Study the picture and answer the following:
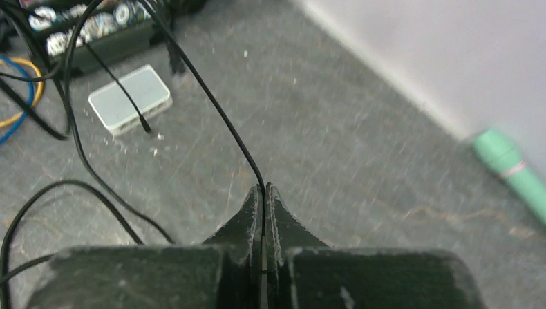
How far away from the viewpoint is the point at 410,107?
1.654 ft

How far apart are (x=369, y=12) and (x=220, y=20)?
0.846 feet

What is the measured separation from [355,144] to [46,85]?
0.49 meters

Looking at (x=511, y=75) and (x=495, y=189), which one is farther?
(x=495, y=189)

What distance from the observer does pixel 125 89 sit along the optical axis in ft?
1.45

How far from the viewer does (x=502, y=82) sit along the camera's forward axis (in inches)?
16.23

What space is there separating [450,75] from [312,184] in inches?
10.74

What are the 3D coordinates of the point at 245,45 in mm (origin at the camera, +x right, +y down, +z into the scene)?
(-48, -189, 522)

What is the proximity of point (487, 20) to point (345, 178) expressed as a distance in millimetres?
270

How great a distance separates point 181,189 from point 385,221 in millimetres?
289

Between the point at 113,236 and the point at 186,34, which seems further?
the point at 186,34

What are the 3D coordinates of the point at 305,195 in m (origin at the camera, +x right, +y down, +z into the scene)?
(0.047, 0.059, 0.425)

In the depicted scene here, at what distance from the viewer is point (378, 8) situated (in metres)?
0.48

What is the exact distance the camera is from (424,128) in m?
0.49

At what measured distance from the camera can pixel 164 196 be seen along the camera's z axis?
406 mm

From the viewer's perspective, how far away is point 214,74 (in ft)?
1.62

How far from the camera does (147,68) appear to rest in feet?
1.51

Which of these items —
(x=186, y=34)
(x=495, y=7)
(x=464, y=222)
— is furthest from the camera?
(x=186, y=34)

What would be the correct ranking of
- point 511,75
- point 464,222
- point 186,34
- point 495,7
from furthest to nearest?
point 186,34
point 464,222
point 511,75
point 495,7

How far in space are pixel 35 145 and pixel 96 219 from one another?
0.486 feet

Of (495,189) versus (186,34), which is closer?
(495,189)

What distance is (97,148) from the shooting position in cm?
42.4

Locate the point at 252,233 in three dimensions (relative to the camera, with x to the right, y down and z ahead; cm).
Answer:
(-0.6, 2.3, 8.7)
